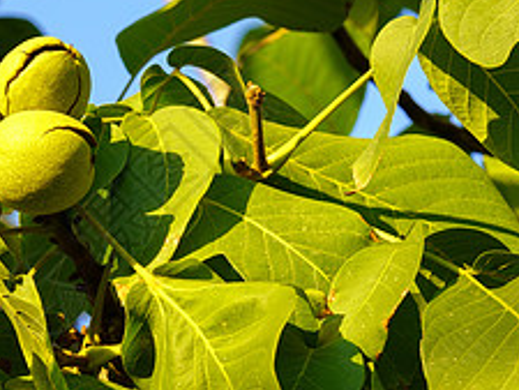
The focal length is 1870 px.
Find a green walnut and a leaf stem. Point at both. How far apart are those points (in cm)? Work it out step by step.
Green walnut: pixel (40, 162), depth ≈ 69.4 cm
Leaf stem: pixel (314, 123), depth ≈ 74.7 cm
Difference across the image ≈ 10.8 cm
Depth difference = 74.7 - 69.4 = 5.3 cm
Distance = sqrt(difference across the image^2 + depth difference^2) = sqrt(10.8^2 + 5.3^2) = 12.0 cm
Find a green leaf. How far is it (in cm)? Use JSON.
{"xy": [395, 183], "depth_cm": 75.6}
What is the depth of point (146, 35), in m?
0.84
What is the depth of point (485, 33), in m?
0.68
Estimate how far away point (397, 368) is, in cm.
70.8
